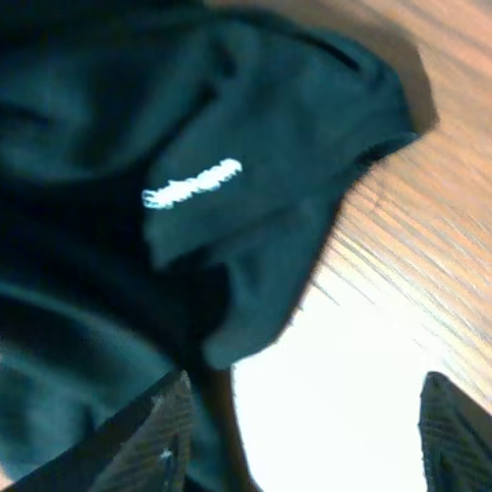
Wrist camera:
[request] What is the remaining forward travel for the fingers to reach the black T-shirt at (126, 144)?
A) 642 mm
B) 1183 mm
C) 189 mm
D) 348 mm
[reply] C
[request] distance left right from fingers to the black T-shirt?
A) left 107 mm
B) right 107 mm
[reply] A
